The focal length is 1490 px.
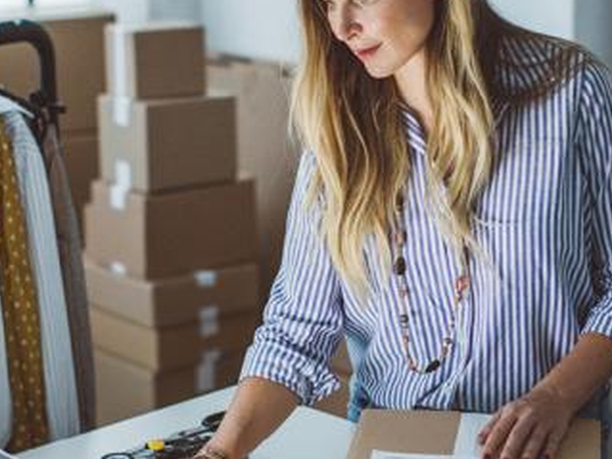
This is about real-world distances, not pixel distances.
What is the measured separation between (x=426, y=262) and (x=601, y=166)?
24 centimetres

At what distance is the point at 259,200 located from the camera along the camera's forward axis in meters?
4.11

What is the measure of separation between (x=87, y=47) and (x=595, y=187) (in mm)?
2503

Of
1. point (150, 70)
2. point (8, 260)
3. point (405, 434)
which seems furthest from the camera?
point (150, 70)

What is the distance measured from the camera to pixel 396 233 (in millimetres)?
1812

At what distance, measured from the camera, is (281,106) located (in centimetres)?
400

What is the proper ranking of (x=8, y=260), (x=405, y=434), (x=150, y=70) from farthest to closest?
(x=150, y=70), (x=8, y=260), (x=405, y=434)

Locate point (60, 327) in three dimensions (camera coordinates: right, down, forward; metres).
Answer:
(-0.40, 0.16, 2.47)

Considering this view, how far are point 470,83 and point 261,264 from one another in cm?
239

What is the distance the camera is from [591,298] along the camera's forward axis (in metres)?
1.82

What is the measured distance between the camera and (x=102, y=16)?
4061mm

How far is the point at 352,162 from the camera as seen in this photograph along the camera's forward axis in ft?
5.98

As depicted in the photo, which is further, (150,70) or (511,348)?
(150,70)

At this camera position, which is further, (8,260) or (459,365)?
(8,260)

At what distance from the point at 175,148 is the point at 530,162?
1.99 m

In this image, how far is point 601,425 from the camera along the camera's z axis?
1.76 m

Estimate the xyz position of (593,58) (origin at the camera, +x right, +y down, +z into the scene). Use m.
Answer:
(0.34, -0.20, 1.77)

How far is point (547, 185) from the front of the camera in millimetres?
1745

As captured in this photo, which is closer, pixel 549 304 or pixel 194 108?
pixel 549 304

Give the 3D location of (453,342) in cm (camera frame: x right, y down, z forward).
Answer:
(18, 14, 181)

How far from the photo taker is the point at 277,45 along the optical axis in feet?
13.8

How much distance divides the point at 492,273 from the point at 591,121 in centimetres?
21

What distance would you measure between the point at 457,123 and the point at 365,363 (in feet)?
1.18
